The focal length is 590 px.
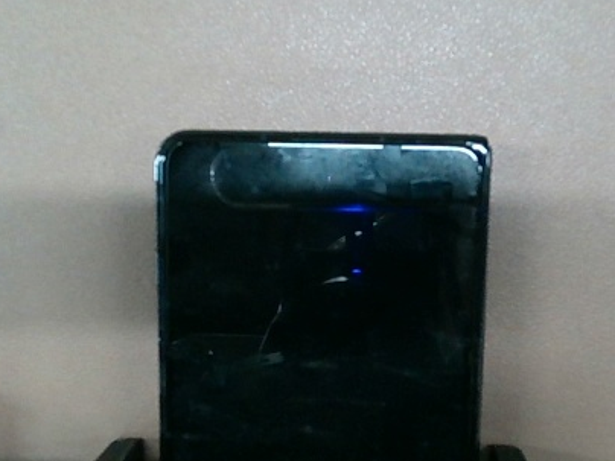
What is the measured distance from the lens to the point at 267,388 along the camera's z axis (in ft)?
0.417

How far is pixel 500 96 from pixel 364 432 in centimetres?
7.9

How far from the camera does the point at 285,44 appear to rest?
0.131 meters

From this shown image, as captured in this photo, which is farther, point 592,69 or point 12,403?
point 12,403

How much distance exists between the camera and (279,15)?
13.0 centimetres

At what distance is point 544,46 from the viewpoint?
125 mm

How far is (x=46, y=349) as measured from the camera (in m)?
0.145

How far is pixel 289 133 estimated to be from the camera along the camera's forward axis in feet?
0.403

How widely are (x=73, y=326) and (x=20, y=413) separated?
0.026 meters

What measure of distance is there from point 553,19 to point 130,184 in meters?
0.101

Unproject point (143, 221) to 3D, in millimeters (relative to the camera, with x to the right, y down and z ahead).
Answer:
(-37, -2, 139)

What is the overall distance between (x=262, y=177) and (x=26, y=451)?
0.301 feet

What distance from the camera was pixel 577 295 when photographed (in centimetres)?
13.1

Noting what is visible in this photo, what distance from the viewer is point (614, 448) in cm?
13.4

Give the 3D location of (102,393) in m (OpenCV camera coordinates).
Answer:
(-0.049, 0.039, 0.145)

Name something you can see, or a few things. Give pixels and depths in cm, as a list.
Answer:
- long black slab phone (321, 358): 12.5 cm

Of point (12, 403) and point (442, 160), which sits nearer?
point (442, 160)
